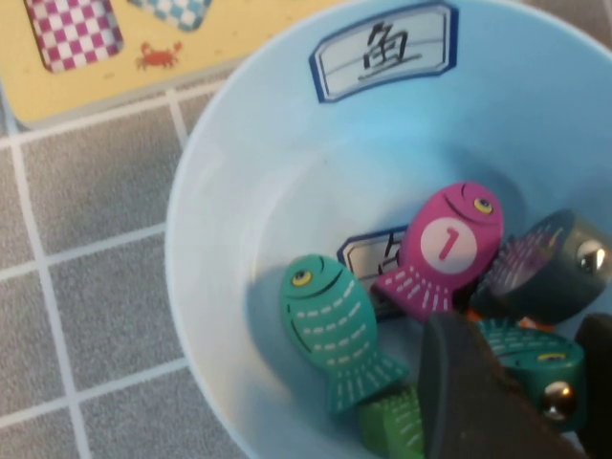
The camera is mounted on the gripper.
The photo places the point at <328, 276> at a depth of 16.5 cm.
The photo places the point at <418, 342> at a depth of 17.3 cm.
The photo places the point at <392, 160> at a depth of 18.9 cm.
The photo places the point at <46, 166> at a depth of 19.5 cm.
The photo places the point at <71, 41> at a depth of 20.5 cm.
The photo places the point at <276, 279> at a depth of 17.8 cm.
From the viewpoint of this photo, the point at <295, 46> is 15.3 cm away.
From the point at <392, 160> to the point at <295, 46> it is 5.4 cm.
